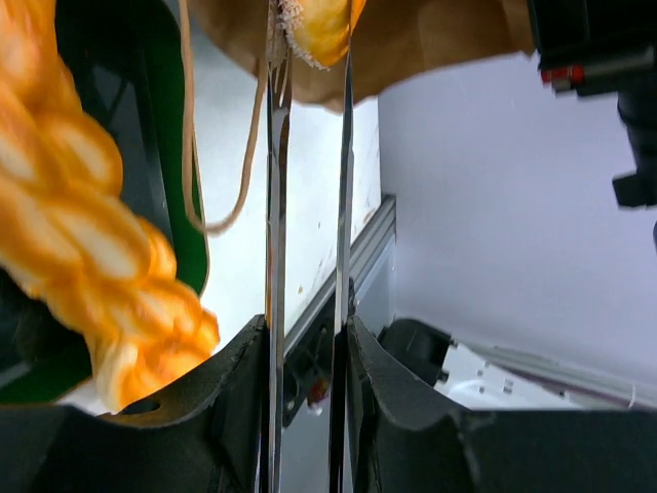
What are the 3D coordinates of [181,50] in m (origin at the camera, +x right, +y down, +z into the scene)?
(-0.081, -0.105, 0.210)

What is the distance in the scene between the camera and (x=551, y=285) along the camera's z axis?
63.3 centimetres

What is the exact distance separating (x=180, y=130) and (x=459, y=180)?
0.472 meters

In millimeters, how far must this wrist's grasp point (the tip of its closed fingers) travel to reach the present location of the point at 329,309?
348

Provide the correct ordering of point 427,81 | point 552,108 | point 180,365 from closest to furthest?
point 180,365 < point 552,108 < point 427,81

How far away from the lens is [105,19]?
0.631 ft

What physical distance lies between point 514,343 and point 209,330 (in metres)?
0.647

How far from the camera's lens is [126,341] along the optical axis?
191mm

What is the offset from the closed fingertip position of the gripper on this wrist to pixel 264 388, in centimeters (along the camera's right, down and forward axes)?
(-1.1, 1.3, -4.0)

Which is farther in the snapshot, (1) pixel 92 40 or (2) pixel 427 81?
(2) pixel 427 81

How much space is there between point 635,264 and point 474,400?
358 mm

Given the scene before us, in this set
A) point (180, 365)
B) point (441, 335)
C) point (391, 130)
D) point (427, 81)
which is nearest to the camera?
point (180, 365)

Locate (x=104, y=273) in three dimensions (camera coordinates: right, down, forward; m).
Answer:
(-0.102, 0.011, 0.176)

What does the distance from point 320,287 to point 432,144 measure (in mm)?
281

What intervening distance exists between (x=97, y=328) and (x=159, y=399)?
129 mm

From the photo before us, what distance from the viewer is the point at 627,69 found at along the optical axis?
0.188m

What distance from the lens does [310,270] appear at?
45.2 centimetres

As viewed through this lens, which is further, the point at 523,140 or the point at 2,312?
the point at 523,140

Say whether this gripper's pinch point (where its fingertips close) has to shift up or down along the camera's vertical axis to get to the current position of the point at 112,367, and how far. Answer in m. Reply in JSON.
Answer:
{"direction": "down", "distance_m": 0.031}

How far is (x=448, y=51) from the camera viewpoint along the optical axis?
230 mm

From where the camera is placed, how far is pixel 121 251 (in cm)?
17.6

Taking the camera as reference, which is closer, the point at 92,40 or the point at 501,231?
the point at 92,40

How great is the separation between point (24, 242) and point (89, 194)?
30 mm

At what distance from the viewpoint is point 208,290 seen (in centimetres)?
30.2

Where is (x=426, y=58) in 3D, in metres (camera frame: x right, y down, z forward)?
(0.054, -0.112, 0.232)

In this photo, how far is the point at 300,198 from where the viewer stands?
0.402m

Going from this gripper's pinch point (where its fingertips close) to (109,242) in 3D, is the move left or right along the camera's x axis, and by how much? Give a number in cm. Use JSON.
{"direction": "left", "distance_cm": 8.9}
